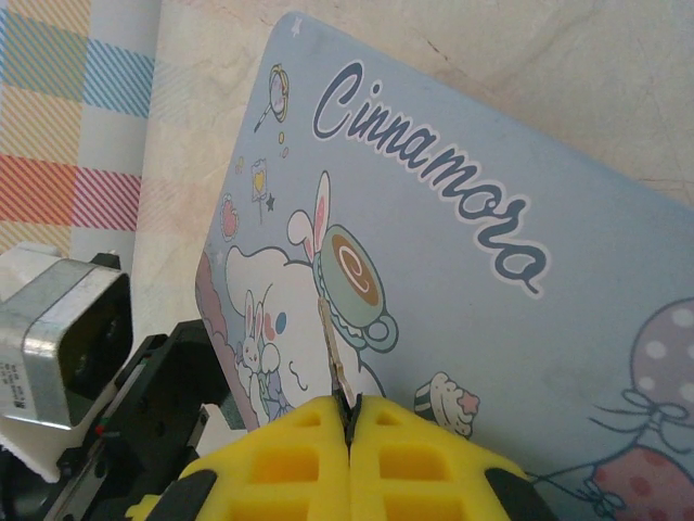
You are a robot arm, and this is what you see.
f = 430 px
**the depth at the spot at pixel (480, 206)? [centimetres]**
7.9 cm.

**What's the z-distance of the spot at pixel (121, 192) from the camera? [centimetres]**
64.8 cm.

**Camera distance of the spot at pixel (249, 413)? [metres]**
0.151 m.

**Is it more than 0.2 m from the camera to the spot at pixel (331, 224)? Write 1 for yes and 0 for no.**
0

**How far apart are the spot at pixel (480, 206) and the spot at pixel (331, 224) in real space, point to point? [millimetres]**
47 mm.

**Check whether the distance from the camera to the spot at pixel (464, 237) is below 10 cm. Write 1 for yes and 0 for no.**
1

